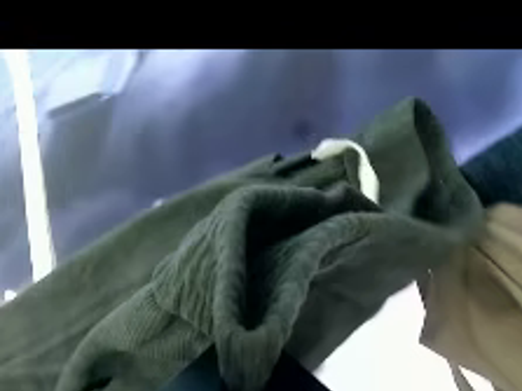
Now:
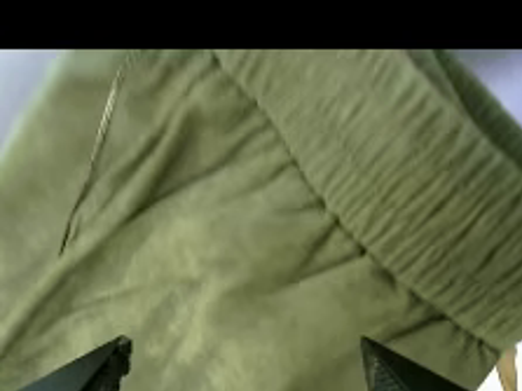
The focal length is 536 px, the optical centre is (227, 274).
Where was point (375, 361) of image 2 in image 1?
on the gripper
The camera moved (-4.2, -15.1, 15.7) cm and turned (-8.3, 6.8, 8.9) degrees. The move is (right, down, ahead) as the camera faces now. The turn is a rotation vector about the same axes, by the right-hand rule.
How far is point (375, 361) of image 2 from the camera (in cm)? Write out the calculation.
Match in image 1: it moves with the camera, so can't triangulate
Estimated depth ≈ 17.6 cm
